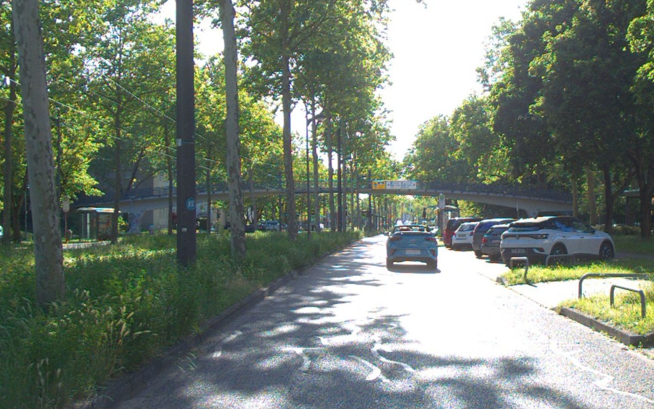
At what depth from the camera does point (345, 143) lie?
71250mm

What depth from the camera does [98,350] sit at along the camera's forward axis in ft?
24.0

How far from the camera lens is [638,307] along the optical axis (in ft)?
40.1

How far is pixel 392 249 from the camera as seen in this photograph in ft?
90.9

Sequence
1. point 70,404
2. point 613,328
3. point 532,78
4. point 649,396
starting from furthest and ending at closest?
point 532,78
point 613,328
point 649,396
point 70,404

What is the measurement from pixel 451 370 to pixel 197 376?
2.61 m

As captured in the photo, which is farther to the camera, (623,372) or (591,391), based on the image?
(623,372)

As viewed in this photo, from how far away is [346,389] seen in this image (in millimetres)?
7708

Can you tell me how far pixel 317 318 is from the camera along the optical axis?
43.5 ft

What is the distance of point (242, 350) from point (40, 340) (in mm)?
3038

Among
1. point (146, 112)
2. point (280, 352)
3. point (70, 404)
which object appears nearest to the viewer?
point (70, 404)

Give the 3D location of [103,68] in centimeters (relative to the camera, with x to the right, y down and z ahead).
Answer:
(-1145, -668, 4410)

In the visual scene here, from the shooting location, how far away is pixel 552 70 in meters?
33.2

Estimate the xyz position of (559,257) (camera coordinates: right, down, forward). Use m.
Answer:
(7.17, 1.54, 25.23)

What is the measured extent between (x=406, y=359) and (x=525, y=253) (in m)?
16.4

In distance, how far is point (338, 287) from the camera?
64.8ft

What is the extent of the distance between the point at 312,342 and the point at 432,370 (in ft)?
7.45

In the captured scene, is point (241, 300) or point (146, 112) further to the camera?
point (146, 112)

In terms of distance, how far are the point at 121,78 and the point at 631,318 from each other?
39645 mm

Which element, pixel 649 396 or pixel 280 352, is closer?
pixel 649 396

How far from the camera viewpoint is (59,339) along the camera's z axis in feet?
21.5

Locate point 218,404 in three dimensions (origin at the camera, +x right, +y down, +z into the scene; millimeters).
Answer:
(-912, 1601, 7059)

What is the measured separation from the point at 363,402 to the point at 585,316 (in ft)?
22.6
